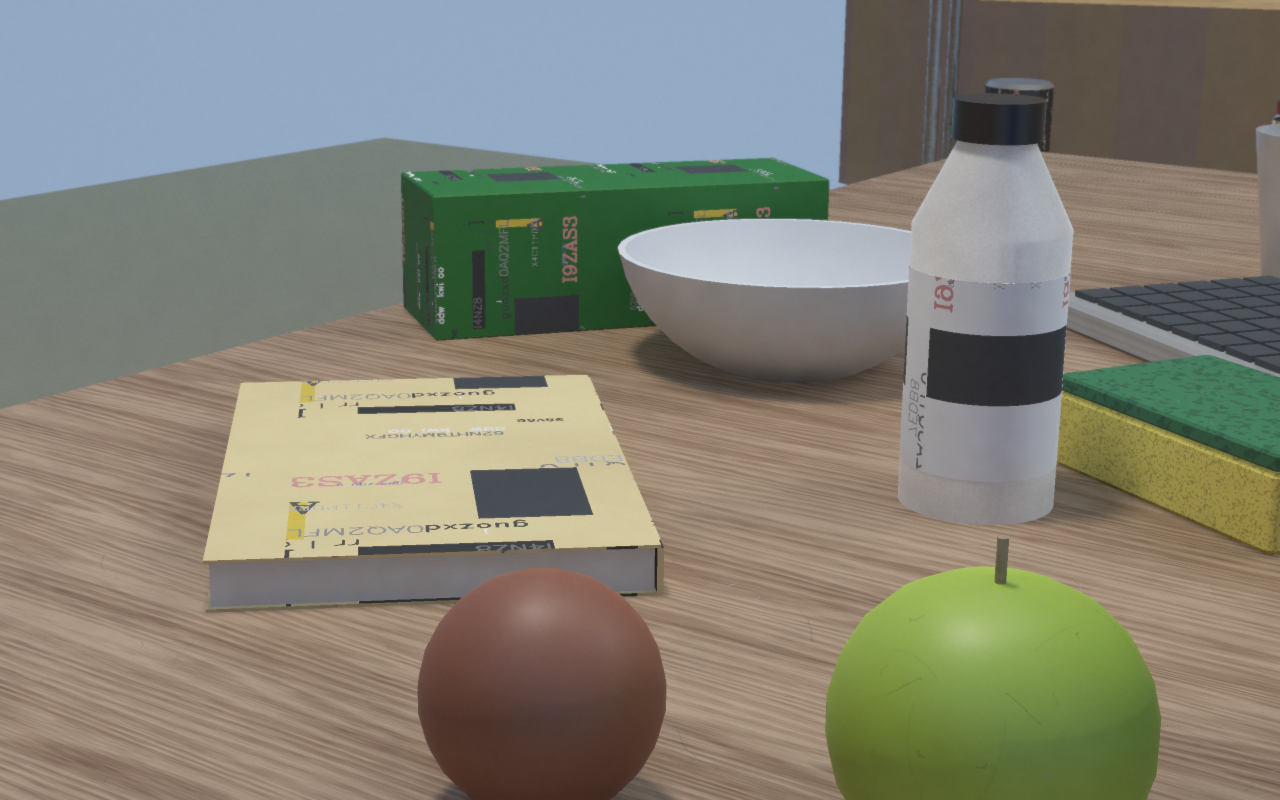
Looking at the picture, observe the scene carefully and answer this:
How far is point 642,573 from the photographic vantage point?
586 mm

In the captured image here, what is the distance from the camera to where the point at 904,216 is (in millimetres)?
1199

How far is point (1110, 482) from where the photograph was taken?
689 mm

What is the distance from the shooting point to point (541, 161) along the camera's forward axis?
6.419 meters

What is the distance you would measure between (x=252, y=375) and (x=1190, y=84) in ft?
14.093

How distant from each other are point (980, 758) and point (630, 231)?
534mm

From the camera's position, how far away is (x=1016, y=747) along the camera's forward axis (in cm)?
39.0

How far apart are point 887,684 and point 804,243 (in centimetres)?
52.2

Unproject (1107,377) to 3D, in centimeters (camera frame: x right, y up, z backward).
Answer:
(16.7, 0.8, -70.4)

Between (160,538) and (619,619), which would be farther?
(160,538)

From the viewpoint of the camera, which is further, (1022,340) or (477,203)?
(477,203)

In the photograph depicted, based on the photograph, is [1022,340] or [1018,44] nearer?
[1022,340]

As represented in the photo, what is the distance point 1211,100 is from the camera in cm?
472.5

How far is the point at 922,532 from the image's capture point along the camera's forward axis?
64.4 centimetres

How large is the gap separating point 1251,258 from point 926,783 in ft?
2.502

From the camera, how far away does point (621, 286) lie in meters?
0.904

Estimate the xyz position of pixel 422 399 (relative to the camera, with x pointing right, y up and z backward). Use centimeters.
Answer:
(-8.1, 0.0, -73.1)

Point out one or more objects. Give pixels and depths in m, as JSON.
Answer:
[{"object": "box", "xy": [567, 237], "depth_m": 0.890}, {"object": "book", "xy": [421, 493], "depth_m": 0.625}]
